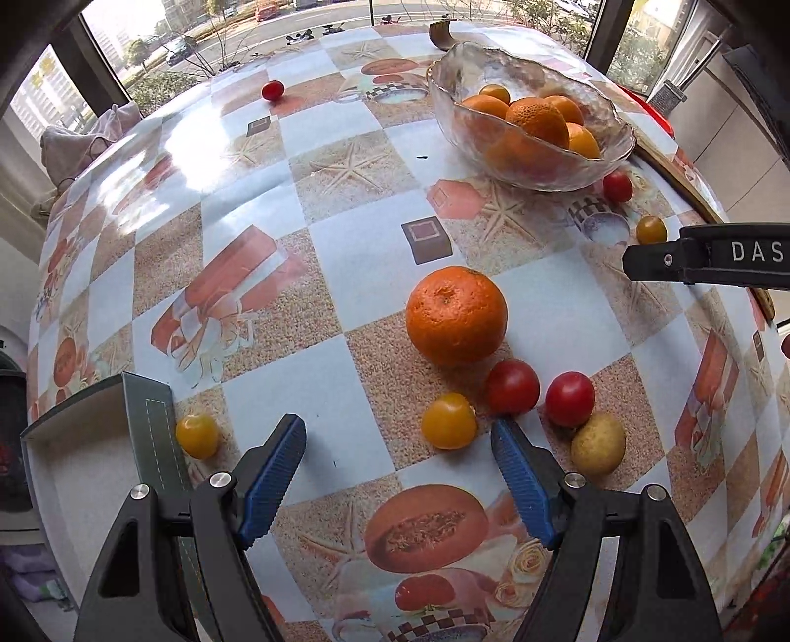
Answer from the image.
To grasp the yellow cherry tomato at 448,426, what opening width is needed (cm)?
2.1 cm
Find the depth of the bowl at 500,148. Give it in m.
0.116 m
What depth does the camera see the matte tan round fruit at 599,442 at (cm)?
9.5 cm
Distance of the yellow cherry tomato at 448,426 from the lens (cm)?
10.5 cm
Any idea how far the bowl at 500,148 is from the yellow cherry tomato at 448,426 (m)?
0.124 m
